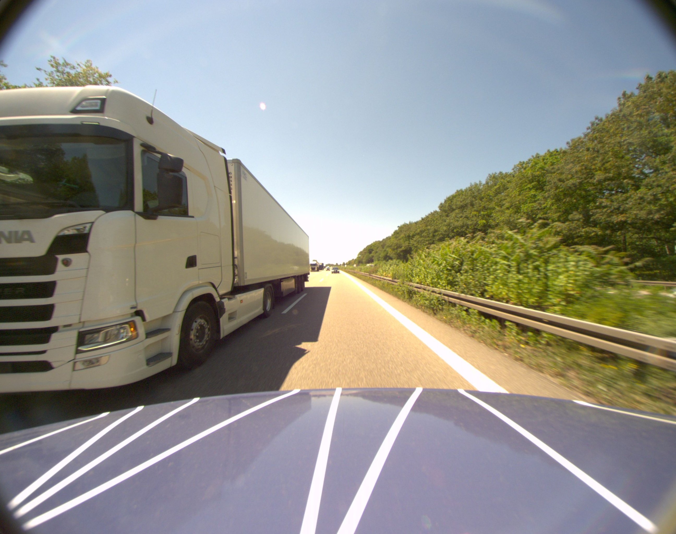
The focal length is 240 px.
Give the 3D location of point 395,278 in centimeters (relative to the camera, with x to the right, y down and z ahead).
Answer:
(306, 48, 1286)

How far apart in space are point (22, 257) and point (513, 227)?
141 ft

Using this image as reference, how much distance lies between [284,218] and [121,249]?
7645 mm

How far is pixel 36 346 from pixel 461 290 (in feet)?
24.7

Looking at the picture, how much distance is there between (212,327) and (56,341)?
1826 mm

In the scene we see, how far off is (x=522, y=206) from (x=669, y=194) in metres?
16.9

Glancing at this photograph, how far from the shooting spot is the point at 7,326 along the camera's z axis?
8.87 ft

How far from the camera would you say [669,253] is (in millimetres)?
22133

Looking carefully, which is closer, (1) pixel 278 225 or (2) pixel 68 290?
(2) pixel 68 290

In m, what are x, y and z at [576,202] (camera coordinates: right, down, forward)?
(26.85, -7.63, 26.84)

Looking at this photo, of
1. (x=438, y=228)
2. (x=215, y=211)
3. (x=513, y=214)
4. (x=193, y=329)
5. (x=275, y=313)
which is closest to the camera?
(x=193, y=329)

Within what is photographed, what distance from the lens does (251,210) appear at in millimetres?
6193

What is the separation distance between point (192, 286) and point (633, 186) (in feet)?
122

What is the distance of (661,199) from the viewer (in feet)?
56.6

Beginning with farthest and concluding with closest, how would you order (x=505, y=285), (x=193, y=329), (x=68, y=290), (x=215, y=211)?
(x=505, y=285)
(x=215, y=211)
(x=193, y=329)
(x=68, y=290)

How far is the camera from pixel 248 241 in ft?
19.6

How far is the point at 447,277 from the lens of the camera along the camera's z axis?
23.9ft

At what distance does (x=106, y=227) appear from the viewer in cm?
261

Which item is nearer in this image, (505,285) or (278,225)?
(505,285)

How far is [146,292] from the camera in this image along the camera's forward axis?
9.37 ft

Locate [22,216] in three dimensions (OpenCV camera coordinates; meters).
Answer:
(-3.56, -0.60, 2.67)

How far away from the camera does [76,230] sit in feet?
8.43
